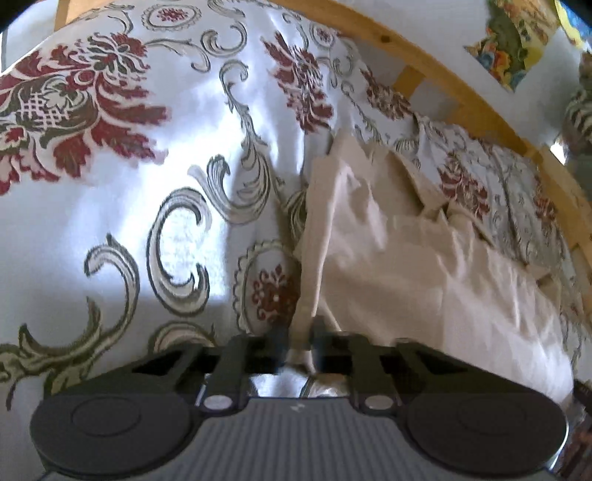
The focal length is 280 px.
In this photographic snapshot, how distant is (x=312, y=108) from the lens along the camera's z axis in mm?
344

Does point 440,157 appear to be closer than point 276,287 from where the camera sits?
No

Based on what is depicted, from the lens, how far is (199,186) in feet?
0.533

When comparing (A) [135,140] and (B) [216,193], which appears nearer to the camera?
(A) [135,140]

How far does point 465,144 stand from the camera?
1.808 ft

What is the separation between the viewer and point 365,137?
0.395m

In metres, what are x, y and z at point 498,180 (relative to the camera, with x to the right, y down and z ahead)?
(0.471, -0.180, 0.505)

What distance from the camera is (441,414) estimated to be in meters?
0.050

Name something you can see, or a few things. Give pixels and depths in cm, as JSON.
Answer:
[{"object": "white bedspread", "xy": [110, 229], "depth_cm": 10.1}]

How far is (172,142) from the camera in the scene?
149 millimetres

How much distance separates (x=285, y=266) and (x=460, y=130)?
66.2 centimetres

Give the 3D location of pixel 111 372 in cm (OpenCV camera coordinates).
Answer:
(-5.6, 3.5, 6.3)

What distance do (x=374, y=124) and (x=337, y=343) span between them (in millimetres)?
439

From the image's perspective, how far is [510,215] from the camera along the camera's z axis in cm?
48.8

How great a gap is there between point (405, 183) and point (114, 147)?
341 millimetres

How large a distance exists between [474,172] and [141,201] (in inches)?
24.26

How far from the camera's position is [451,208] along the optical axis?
0.324m

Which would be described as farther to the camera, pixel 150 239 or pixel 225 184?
pixel 225 184
